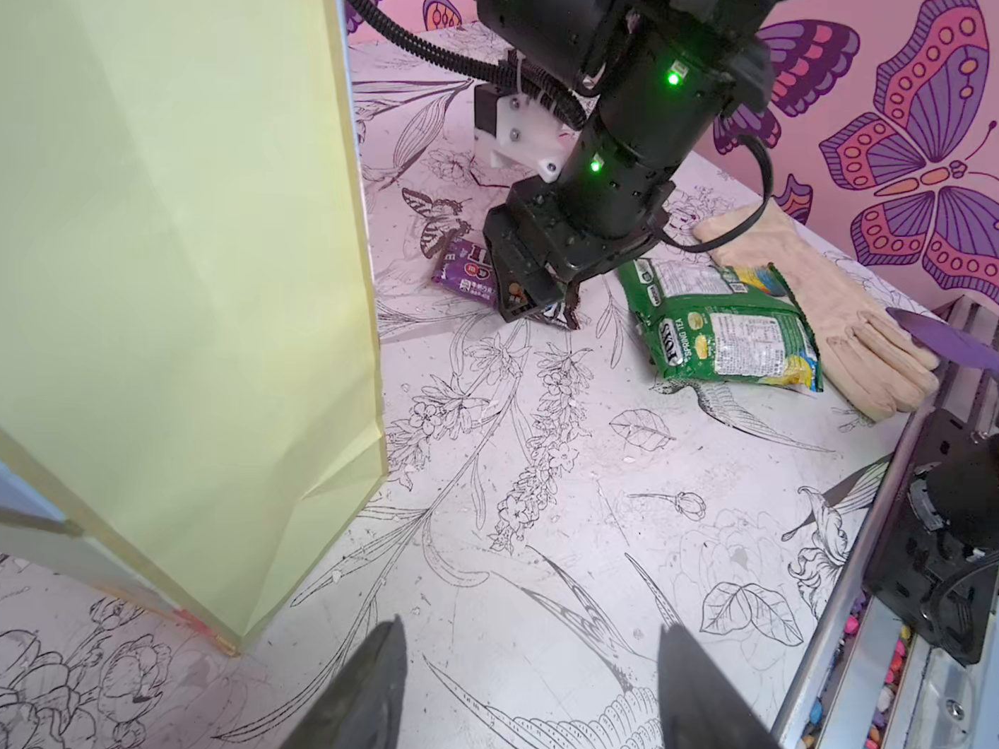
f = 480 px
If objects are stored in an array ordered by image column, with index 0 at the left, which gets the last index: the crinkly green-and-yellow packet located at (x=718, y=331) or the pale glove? the pale glove
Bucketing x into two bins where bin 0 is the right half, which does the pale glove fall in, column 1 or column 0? column 0
